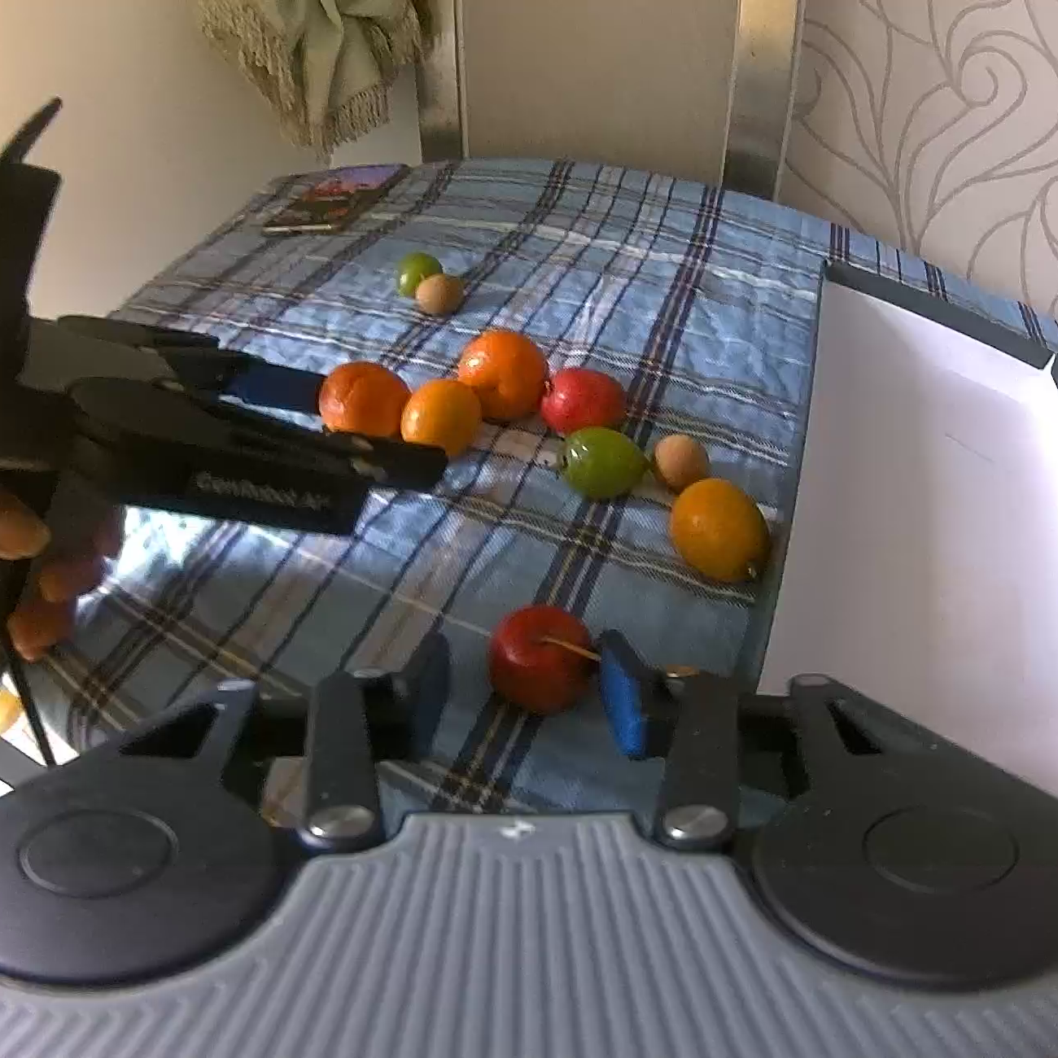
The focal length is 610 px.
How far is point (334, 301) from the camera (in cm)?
34.6
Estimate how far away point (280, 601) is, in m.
0.19
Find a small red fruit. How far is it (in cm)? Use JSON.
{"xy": [541, 666], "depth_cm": 15.1}
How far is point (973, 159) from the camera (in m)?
0.39
